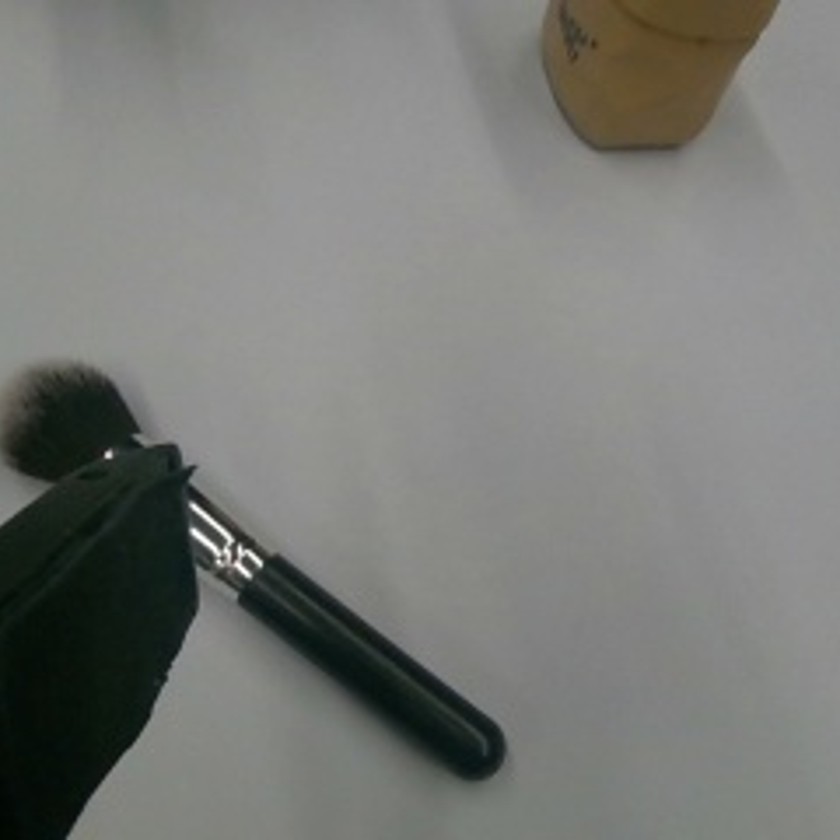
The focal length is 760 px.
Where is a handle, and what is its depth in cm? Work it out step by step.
Pixel: (281, 596)
Edges: (254, 574), (497, 764)
Span in the image = √((497 − 254)² + (764 − 574)²) = 308 px
True span ≈ 7.7 cm
Depth = focal length × true span / span in the image = 760 × 7.7 / 308 = 19.0 cm
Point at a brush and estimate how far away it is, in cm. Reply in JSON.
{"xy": [64, 421], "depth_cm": 19.8}
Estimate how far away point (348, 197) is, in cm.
27.4
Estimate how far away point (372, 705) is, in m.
0.19
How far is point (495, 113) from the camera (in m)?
0.31
